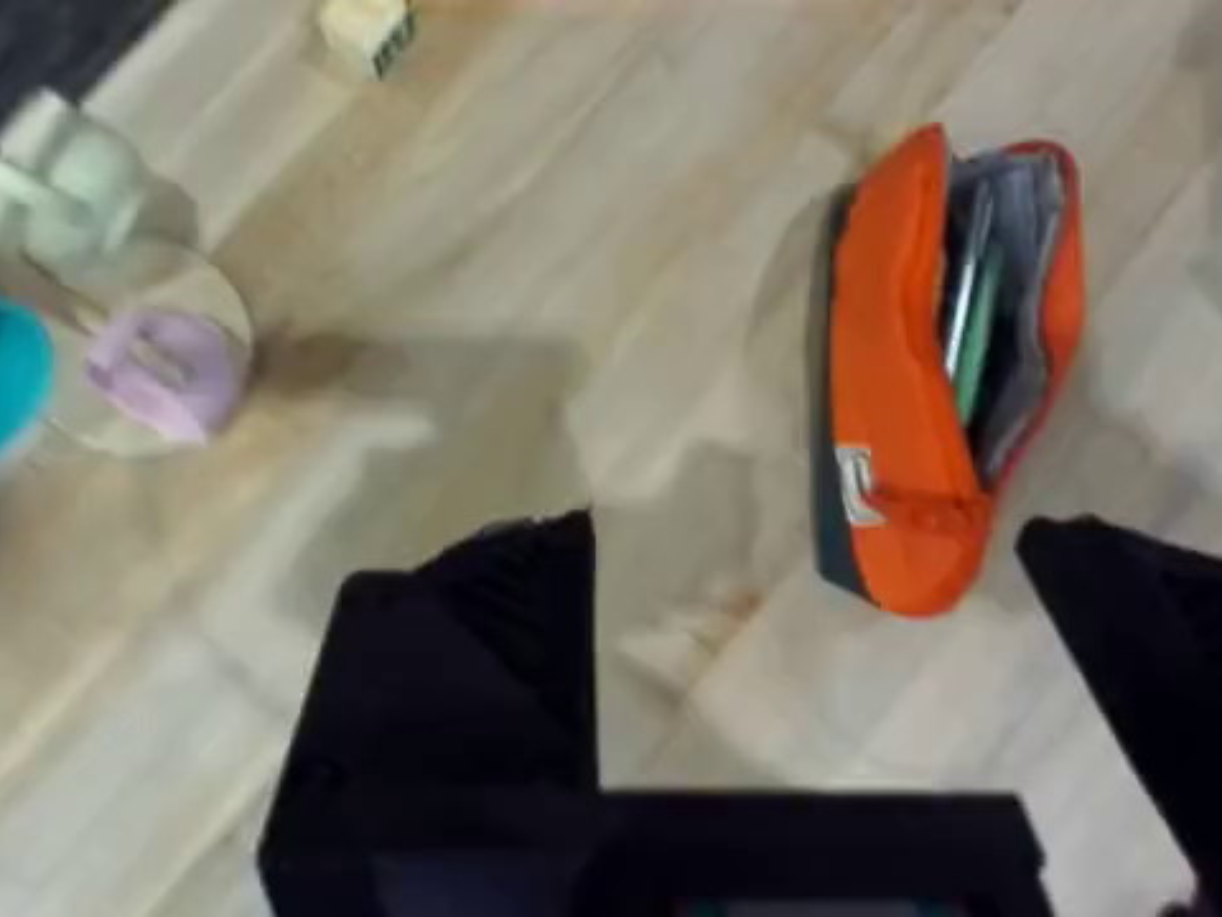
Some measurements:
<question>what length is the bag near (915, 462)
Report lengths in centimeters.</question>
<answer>roughly 22.4 centimetres</answer>
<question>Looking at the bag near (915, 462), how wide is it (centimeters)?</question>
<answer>roughly 10.5 centimetres</answer>
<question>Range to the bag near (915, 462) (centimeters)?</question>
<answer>roughly 40.8 centimetres</answer>
